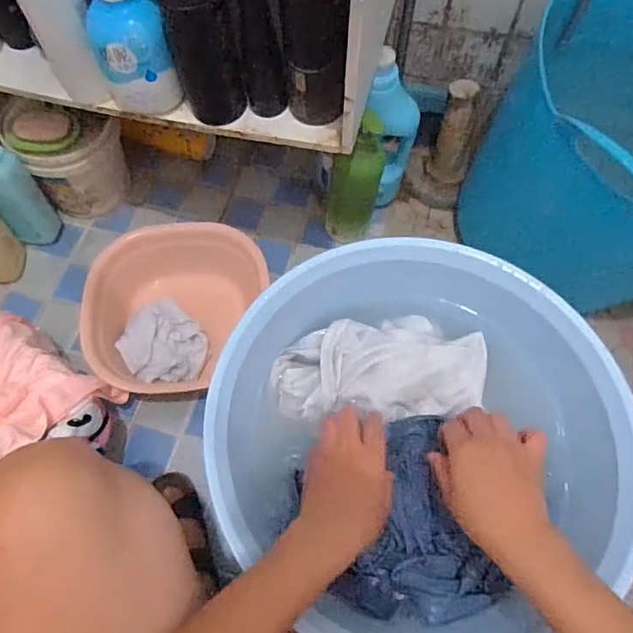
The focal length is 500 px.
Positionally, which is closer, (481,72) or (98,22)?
(98,22)

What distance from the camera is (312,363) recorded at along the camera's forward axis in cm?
58.1

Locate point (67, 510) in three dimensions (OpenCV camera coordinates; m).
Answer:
(-0.162, 0.126, 0.326)

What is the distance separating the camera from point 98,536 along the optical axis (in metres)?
0.337

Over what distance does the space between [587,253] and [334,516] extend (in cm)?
65.6

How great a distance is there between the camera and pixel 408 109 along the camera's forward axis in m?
0.772

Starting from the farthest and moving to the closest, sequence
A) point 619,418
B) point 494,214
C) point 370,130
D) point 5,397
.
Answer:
point 494,214, point 370,130, point 5,397, point 619,418

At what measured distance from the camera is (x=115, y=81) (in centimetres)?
55.7

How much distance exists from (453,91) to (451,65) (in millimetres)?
153

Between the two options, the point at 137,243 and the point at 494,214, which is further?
the point at 494,214

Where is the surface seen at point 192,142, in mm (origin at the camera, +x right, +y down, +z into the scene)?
(-242, -340, 953)

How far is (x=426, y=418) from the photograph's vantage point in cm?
54.5

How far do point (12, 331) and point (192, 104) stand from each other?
1.279 ft

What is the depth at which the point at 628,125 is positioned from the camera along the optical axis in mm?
819

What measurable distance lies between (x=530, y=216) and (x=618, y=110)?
0.206m

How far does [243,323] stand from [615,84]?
0.716 metres

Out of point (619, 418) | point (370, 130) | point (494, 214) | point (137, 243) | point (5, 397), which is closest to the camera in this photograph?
point (619, 418)

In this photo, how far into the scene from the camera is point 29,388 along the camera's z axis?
643 mm

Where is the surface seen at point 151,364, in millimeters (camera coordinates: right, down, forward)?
(-250, 72, 752)

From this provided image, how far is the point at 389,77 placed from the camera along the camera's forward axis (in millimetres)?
728

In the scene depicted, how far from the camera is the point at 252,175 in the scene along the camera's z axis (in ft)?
3.171

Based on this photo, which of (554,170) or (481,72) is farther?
(481,72)

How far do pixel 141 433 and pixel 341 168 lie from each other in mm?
515
